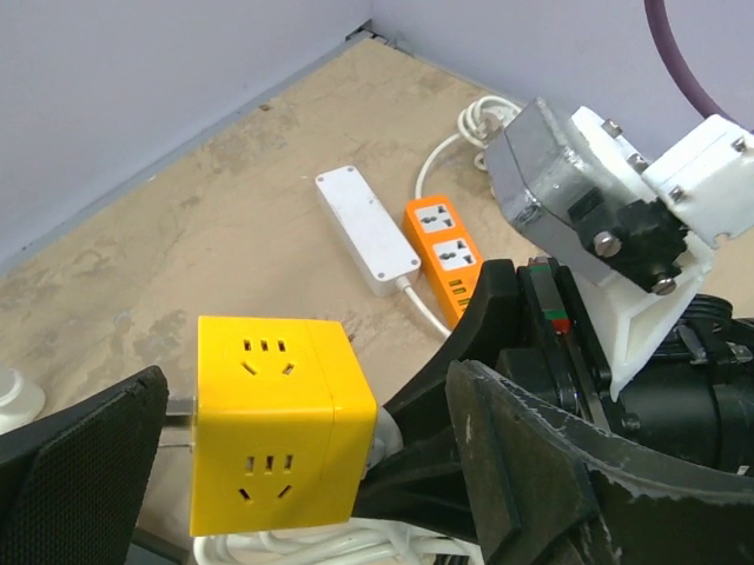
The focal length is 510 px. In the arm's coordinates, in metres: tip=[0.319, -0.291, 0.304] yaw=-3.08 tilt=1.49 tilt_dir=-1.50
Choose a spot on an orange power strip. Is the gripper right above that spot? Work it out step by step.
Orange power strip: at (436, 234)
Where the gripper would land: (321, 400)
Offset right in the picture: about 0.089 m
Offset up in the picture: about 0.280 m
Picture right, in the arm's axes = (cos(yaw), sin(yaw)) = (cos(-3.08), sin(-3.08)) = (-0.998, -0.062)
Picture up, in the arm's axes = (-sin(yaw), cos(yaw)) = (0.062, -0.998)
Move = offset right * picture right + offset up * picture up = 0.089 * (-0.998, -0.062) + 0.280 * (0.062, -0.998) = (-0.071, -0.285) m
New position = tip + move = (0.319, -0.291) + (-0.071, -0.285) = (0.248, -0.576) m
Distance to move = sqrt((-0.071)^2 + (-0.285)^2) = 0.294 m
Lined up (within 0.02 m)? 0.294 >= 0.02, so no
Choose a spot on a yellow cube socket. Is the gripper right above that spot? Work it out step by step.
Yellow cube socket: at (284, 424)
Where the gripper would land: (321, 400)
Offset right in the picture: about -0.012 m
Offset up in the picture: about -0.008 m
Picture right, in the arm's axes = (cos(yaw), sin(yaw)) = (cos(-3.08), sin(-3.08)) = (-0.998, -0.062)
Picture up, in the arm's axes = (-sin(yaw), cos(yaw)) = (0.062, -0.998)
Move = offset right * picture right + offset up * picture up = -0.012 * (-0.998, -0.062) + (-0.008) * (0.062, -0.998) = (0.011, 0.009) m
New position = tip + move = (0.319, -0.291) + (0.011, 0.009) = (0.330, -0.282) m
Distance to move = sqrt(0.011^2 + 0.009^2) = 0.014 m
Lined up (within 0.02 m)? 0.014 < 0.02, so yes
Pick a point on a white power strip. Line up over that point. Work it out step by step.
White power strip: at (388, 261)
Where the gripper would land: (321, 400)
Offset right in the picture: about 0.039 m
Offset up in the picture: about 0.246 m
Picture right, in the arm's axes = (cos(yaw), sin(yaw)) = (cos(-3.08), sin(-3.08)) = (-0.998, -0.062)
Picture up, in the arm's axes = (-sin(yaw), cos(yaw)) = (0.062, -0.998)
Move = offset right * picture right + offset up * picture up = 0.039 * (-0.998, -0.062) + 0.246 * (0.062, -0.998) = (-0.024, -0.248) m
New position = tip + move = (0.319, -0.291) + (-0.024, -0.248) = (0.295, -0.539) m
Distance to move = sqrt((-0.024)^2 + (-0.248)^2) = 0.249 m
Lined up to begin with (within 0.02 m)? 0.249 >= 0.02, so no
